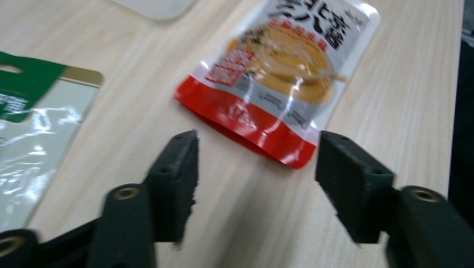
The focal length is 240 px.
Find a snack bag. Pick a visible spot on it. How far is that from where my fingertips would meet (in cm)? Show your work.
Where the fingertips would meet: at (257, 150), depth ≈ 11.4 cm
Snack bag: at (262, 92), depth ≈ 14.4 cm
Forward = object depth − fingertip depth = 14.4 − 11.4 = 3.0 cm
Right of the fingertips ≈ 0.5 cm
Down from the fingertips ≈ -3.3 cm
Distance = √(forward² + right² + down²) = √(3.0² + 0.5² + (-3.3)²) = 4.5 cm
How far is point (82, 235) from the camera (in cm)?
6.4
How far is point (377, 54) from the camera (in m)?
0.187
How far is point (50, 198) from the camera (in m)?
0.132
